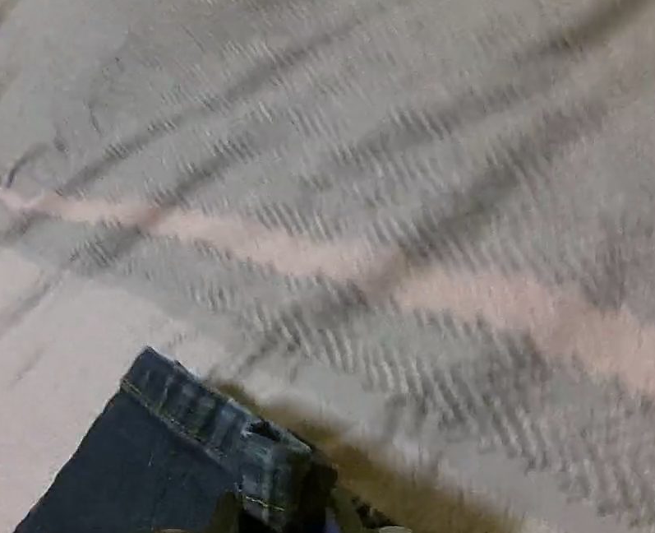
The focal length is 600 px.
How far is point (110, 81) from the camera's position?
0.555 metres

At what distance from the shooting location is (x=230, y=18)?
1.665 ft

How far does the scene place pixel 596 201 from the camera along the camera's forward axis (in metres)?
0.240

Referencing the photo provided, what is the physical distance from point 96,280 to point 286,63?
214 mm

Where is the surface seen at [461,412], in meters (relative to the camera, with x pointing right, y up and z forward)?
(0.050, -0.052, 0.220)

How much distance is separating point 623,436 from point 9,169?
2.272ft

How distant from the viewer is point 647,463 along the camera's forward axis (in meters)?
0.169

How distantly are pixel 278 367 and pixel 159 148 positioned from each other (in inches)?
10.53

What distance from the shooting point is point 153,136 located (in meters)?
0.497

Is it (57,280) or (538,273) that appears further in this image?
(57,280)

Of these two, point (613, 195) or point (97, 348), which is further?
point (97, 348)

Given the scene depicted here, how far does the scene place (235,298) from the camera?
335mm

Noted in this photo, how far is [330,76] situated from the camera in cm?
40.9

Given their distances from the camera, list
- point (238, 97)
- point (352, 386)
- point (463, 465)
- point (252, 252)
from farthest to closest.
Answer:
1. point (238, 97)
2. point (252, 252)
3. point (352, 386)
4. point (463, 465)

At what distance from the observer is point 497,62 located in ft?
1.062

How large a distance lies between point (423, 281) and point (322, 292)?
5.4cm

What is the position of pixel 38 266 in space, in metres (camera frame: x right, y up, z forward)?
(-0.254, 0.005, 0.510)

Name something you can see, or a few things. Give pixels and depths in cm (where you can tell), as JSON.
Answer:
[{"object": "blanket", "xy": [451, 158], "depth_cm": 30.3}, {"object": "jeans", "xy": [205, 414]}]
